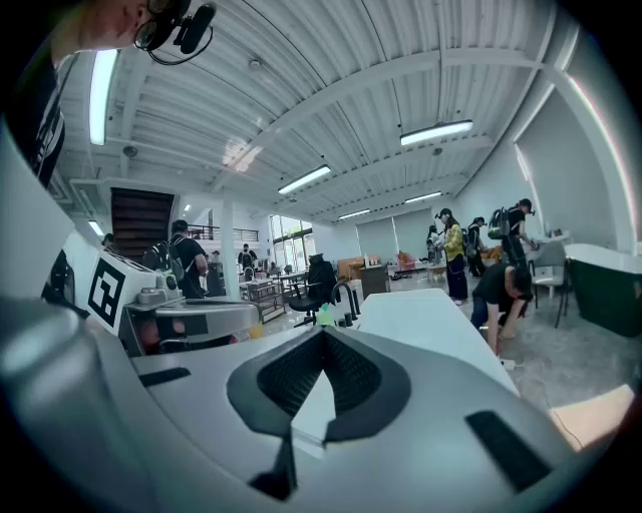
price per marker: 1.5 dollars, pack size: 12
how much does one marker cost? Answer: one marker costs 1.5 dollars.
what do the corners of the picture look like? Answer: dark, from the fisheye lens
Judging from the image, how far is the spot at pixel column 314, row 161 from the spot at pixel column 408, row 332 in feet? Answer: 9.3 ft
i need the depth for the spot at pixel column 279, row 142
[feet] Answer: 6.3 ft
Is the spot at pixel column 323, row 318 located more distant from the camera compared to the spot at pixel column 398, row 145? Reply YES or NO. Answer: NO
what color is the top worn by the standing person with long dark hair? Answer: yellow
If you stretched a string from the spot at pixel column 255, row 185 straight to the spot at pixel column 323, row 318, how long would it be in feet? Answer: 10.5 ft
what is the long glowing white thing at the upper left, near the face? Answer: it's a ceiling light.
